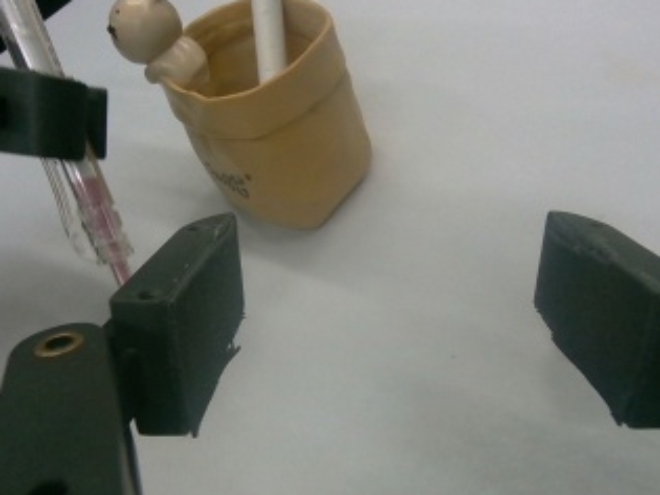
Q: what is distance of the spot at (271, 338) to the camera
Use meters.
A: 0.187
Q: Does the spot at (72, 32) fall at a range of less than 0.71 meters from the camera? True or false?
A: True.
